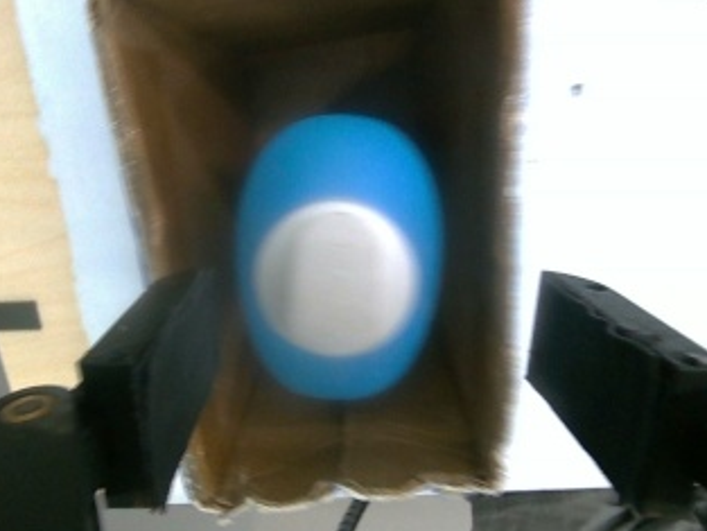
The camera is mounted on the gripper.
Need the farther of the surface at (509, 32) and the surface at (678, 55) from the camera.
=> the surface at (678, 55)
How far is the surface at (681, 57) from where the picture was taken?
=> ~268 mm
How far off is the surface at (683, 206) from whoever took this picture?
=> ~289 mm
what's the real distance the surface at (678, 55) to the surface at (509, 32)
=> ~211 mm
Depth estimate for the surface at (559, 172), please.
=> ~283 mm
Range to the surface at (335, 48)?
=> ~265 mm
